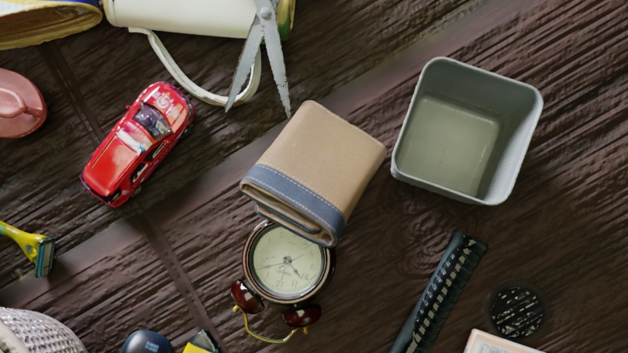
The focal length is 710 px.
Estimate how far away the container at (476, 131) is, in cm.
56.6
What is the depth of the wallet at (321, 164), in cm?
58.9
